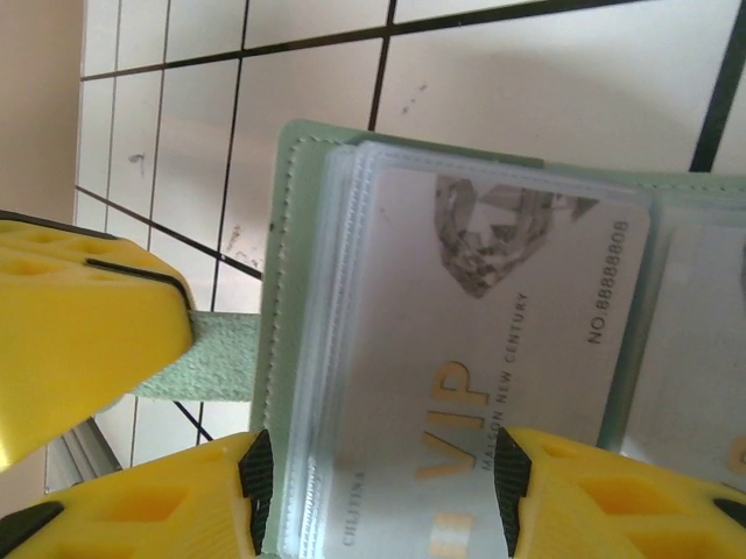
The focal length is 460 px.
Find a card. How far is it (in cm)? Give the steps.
Pixel: (493, 297)
Opposite edges: (344, 356), (605, 405)
Apparent span = √((605 − 344)² + (405 − 356)²) = 266 px
Real span ≈ 5.7 cm
Distance from the camera = focal length × real span ÷ apparent span = 460 × 5.7 ÷ 266 = 9.9 cm
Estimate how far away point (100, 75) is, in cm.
38.8
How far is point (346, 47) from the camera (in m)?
0.17
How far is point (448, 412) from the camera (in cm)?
9.7
